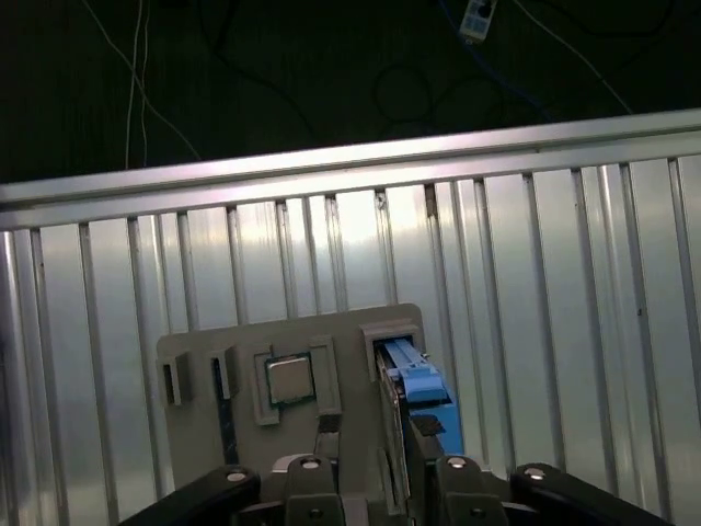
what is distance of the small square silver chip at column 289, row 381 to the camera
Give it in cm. ~32.6 cm
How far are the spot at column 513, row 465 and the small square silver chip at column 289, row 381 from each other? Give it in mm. ~191 mm
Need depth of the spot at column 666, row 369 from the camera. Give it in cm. ~34.8 cm
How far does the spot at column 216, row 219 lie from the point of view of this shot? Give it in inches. ~13.7 in
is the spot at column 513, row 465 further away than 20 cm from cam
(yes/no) Yes
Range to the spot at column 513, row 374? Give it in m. ~0.347 m
